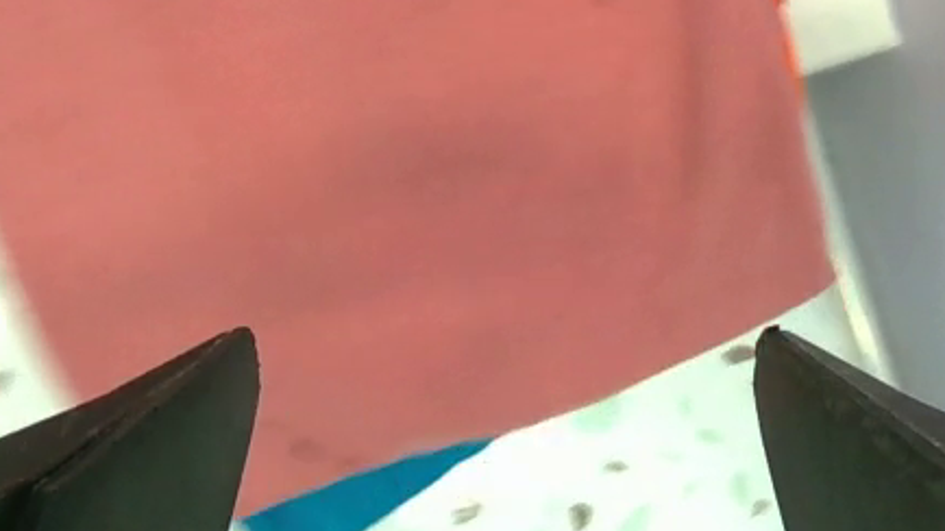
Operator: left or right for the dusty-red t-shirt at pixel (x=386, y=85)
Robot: left
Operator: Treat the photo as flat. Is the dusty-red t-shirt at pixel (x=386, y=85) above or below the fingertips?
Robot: above
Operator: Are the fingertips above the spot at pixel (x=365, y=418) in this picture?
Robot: yes
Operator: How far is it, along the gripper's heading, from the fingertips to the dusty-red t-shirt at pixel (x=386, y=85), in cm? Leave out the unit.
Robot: 12.1
